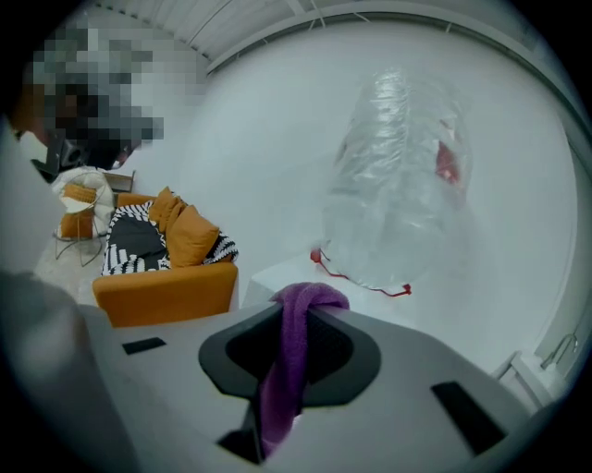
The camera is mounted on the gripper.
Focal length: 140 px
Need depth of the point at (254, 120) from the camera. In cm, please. Estimated at 74.9 cm.
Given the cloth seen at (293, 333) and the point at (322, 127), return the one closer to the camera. I'd say the cloth seen at (293, 333).
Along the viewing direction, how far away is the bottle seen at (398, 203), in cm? I'd say 14.0 cm.
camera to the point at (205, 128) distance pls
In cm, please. It's 108.9 cm away.
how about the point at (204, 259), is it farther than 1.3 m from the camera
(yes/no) no
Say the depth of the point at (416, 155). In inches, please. Its depth is about 4.8 in.
